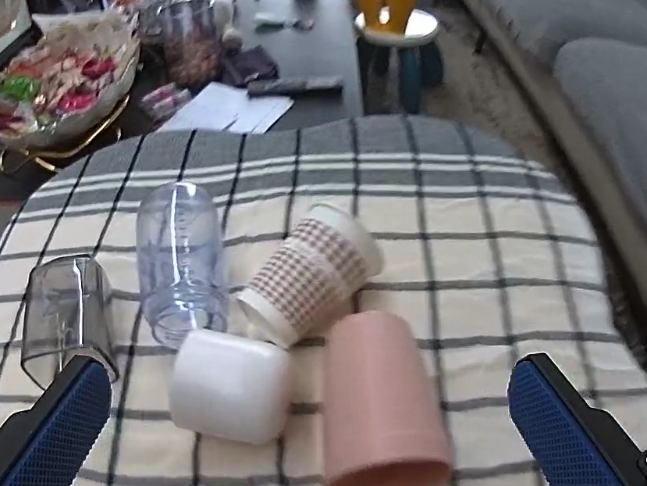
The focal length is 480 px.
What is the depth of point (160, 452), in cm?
28.1
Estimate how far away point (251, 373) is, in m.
0.261
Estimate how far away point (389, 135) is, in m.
0.508
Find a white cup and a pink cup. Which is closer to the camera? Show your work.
White cup: at (230, 384), depth ≈ 25.7 cm
Pink cup: at (386, 444), depth ≈ 21.9 cm
Compare the depths: 21.9 < 25.7
Closer to the camera: pink cup
